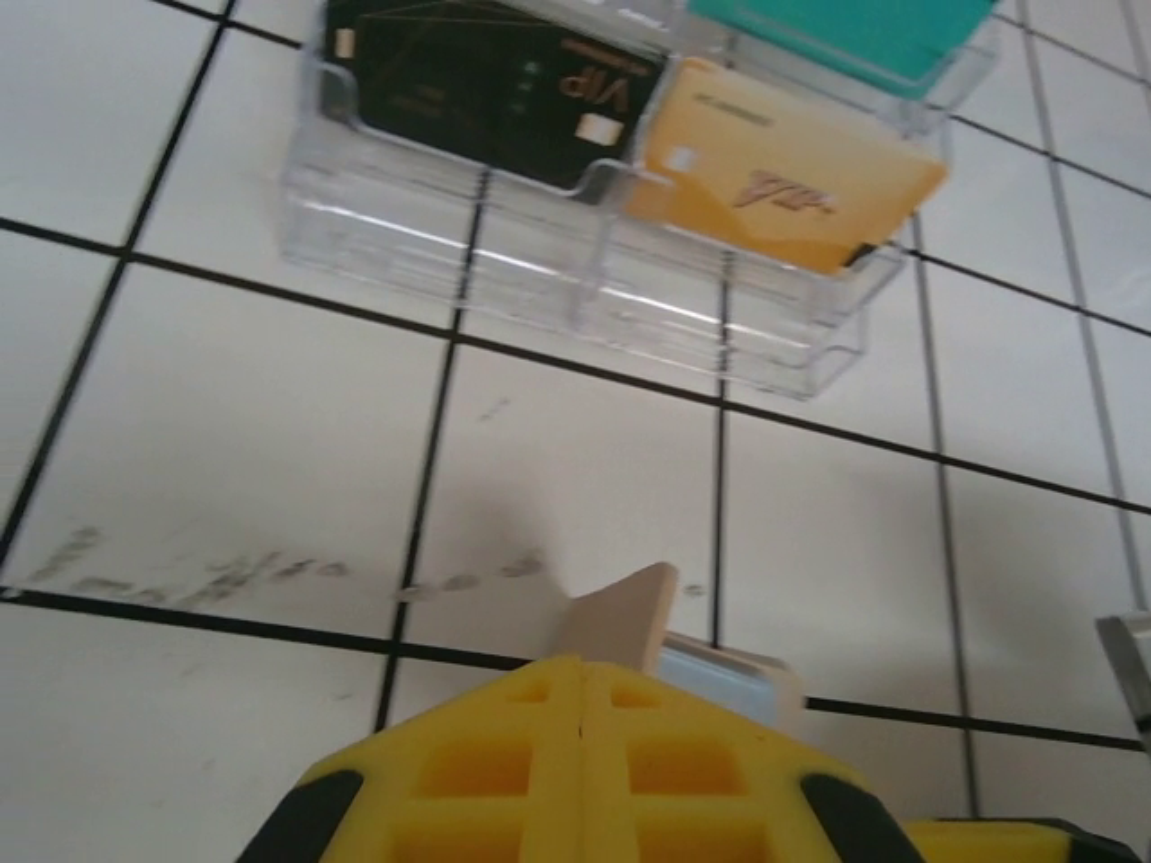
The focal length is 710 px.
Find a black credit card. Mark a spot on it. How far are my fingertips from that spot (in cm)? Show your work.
Where the fingertips would meet: at (582, 694), depth ≈ 9.4 cm
Black credit card: at (490, 81), depth ≈ 20.3 cm
Ahead = object depth - fingertip depth = 20.3 - 9.4 = 10.9 cm
Right of the fingertips ≈ -2.5 cm
Down from the fingertips ≈ -13.6 cm
Total distance = √(ahead² + right² + down²) = √(10.9² + (-2.5)² + (-13.6)²) = 17.6 cm
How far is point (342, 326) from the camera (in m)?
0.22
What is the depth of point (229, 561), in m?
0.19
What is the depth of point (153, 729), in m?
0.17
